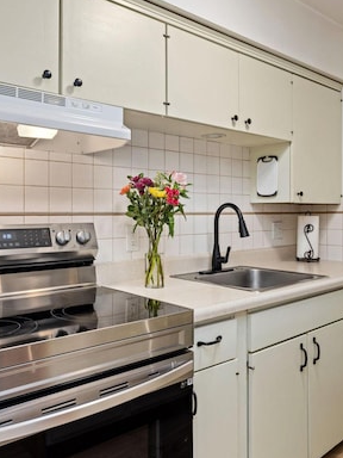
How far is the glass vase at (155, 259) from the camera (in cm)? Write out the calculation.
Edges: (154, 230), (154, 288)
True size ≈ 24.8 cm
Size in the image = 288 − 230 = 58 px
Focal length ≈ 420 px
Distance = focal length × true size / size in the image = 420 × 24.8 / 58 = 179.6 cm
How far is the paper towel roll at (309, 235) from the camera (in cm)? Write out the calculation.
Edges: (308, 215), (308, 261)
True size ≈ 30.5 cm
Size in the image = 261 − 215 = 46 px
Distance = focal length × true size / size in the image = 420 × 30.5 / 46 = 278.5 cm
